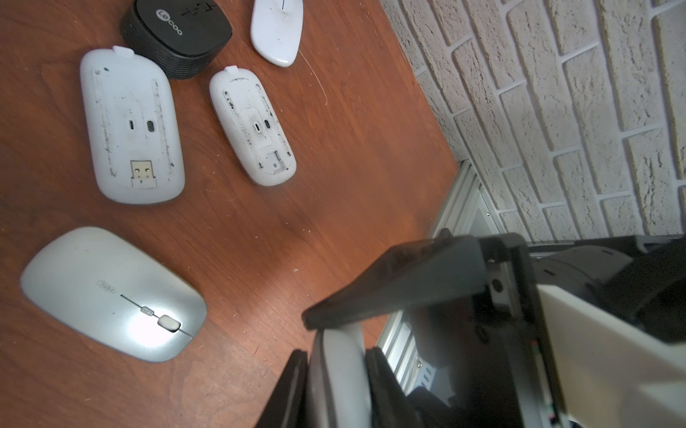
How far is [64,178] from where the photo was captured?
0.174 metres

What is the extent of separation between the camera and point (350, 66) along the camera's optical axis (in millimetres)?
375

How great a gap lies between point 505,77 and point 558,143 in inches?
6.52

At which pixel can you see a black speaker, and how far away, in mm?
[178, 34], 205 mm

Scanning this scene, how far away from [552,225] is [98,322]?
2.634ft

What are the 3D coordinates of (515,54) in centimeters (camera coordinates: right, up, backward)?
(31.5, 27.6, -42.3)

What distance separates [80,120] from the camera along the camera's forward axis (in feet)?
0.597

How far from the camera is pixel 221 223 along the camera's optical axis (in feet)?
0.766

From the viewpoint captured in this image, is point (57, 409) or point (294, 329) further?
point (294, 329)

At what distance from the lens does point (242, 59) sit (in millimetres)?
268

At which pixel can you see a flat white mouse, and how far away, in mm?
(276, 29), 276 mm

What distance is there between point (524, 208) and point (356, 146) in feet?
1.641

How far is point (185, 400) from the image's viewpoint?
0.201 meters

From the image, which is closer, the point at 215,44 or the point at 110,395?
the point at 110,395

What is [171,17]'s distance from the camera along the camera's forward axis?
0.205 metres

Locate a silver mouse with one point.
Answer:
(111, 292)

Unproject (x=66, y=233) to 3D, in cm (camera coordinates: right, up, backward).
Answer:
(-19.6, -0.9, -17.3)

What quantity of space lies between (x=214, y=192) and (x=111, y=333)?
0.125 m

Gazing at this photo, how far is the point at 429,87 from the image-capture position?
533 millimetres

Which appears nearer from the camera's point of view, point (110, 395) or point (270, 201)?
point (110, 395)
